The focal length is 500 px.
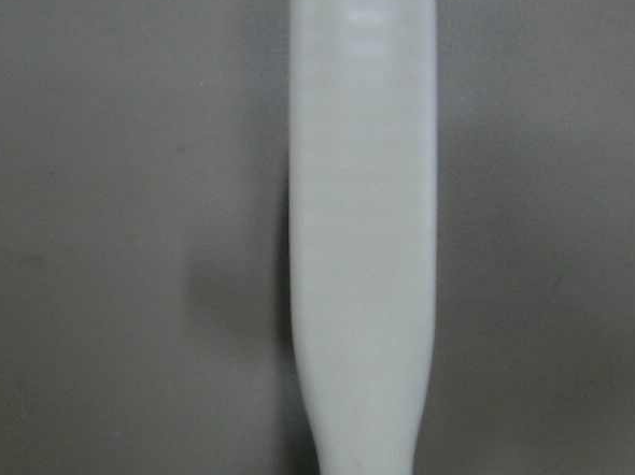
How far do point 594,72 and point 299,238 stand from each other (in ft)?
0.586

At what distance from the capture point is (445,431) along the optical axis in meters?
0.223

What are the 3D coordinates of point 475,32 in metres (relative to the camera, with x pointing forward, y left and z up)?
(0.227, -0.072, 0.093)

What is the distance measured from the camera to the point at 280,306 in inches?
8.95

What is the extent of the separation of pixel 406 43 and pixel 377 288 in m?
0.062

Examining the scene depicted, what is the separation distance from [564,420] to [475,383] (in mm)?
43

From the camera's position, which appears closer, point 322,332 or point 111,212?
point 322,332

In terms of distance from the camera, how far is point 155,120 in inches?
9.15

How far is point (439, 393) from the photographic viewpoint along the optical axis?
22.4 cm

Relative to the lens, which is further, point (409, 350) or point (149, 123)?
point (149, 123)

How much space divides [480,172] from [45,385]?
0.223 metres

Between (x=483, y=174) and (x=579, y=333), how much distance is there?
0.083 metres

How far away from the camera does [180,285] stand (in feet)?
0.753

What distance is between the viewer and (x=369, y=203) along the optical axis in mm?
123

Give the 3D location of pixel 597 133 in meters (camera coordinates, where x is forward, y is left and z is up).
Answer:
(0.225, -0.126, 0.047)

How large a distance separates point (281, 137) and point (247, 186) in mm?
28

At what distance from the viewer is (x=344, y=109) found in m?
0.124

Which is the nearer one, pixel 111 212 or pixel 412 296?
pixel 412 296

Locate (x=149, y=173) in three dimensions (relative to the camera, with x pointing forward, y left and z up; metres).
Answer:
(0.232, 0.078, 0.030)

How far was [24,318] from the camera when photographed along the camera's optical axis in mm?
231

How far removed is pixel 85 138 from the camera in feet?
0.765
